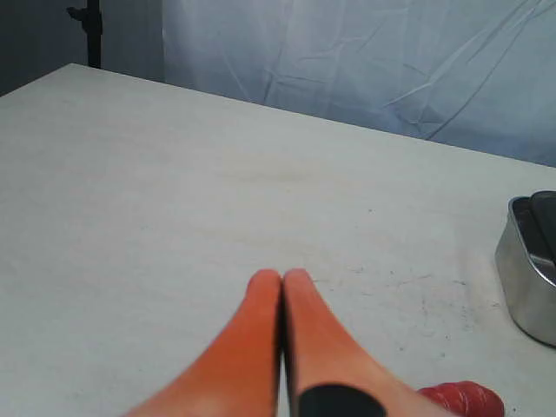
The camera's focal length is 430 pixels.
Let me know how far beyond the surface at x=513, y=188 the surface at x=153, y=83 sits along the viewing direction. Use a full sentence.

The surface at x=153, y=83 sits deeper in the scene than the surface at x=513, y=188, by 11.0 cm.

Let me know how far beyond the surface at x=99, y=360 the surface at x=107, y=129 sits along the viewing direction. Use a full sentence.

The surface at x=107, y=129 sits deeper in the scene than the surface at x=99, y=360, by 26.2 cm.

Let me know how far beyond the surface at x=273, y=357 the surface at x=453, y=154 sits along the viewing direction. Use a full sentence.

The surface at x=453, y=154 sits deeper in the scene than the surface at x=273, y=357, by 57.6 cm.

